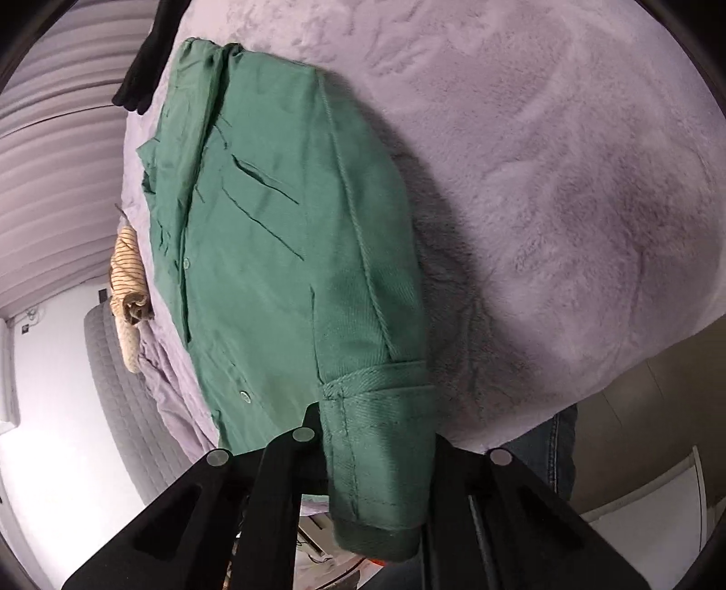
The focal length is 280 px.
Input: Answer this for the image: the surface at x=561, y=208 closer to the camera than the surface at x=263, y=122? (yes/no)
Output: yes
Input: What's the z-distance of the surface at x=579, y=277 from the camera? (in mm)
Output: 61 millimetres
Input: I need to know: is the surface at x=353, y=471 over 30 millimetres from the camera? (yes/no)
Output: yes
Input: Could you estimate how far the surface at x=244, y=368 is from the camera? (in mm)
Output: 229 millimetres
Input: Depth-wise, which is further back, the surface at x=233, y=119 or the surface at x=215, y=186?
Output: the surface at x=215, y=186
